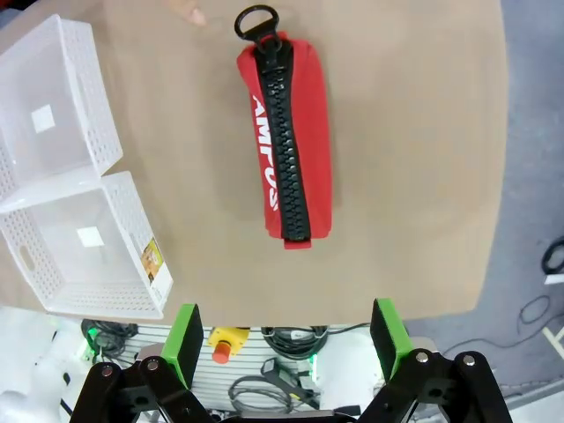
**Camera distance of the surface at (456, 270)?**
Approx. 41.9 cm.

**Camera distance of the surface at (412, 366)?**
Approx. 8.9 cm.

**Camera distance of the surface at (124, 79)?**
Approx. 33.8 cm.

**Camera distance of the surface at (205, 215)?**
Approx. 41.7 cm.

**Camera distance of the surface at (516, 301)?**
Approx. 156.8 cm.

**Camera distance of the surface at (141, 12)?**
Approx. 29.7 cm.

